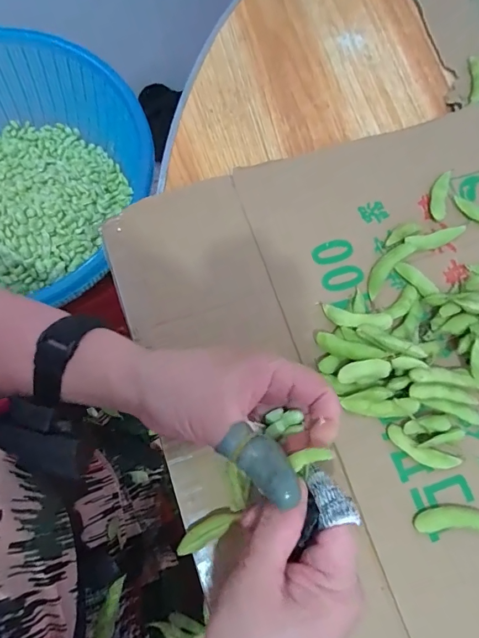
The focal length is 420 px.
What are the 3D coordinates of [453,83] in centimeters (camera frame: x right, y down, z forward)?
(20.3, -22.3, 41.2)

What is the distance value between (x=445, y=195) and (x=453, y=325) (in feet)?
0.383

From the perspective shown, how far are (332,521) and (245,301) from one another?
0.556ft

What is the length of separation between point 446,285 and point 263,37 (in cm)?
29.3

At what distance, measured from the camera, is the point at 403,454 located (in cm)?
30.5

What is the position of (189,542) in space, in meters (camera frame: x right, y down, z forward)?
(-0.032, 0.143, 0.266)

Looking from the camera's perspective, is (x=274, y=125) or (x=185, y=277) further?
(x=274, y=125)

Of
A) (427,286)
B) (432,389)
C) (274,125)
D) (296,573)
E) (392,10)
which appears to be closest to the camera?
(296,573)

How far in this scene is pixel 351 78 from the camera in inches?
16.24

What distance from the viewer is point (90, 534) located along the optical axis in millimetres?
366

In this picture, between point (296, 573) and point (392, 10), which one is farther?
point (392, 10)

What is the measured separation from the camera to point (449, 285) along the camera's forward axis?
34.6 cm

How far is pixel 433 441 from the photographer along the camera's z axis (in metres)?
0.296

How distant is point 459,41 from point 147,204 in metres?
0.353

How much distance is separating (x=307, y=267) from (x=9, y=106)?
562 millimetres

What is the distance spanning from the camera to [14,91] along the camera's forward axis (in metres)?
0.613

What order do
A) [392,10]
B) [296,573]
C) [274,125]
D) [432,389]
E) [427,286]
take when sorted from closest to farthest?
[296,573] → [432,389] → [427,286] → [274,125] → [392,10]

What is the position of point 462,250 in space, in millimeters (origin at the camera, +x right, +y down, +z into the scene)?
(182, -56, 354)

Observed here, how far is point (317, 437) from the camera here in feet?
0.812

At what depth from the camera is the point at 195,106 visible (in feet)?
1.280

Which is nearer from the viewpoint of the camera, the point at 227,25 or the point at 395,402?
the point at 395,402

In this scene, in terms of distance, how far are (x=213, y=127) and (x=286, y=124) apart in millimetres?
67

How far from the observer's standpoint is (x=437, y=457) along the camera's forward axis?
29.9 centimetres
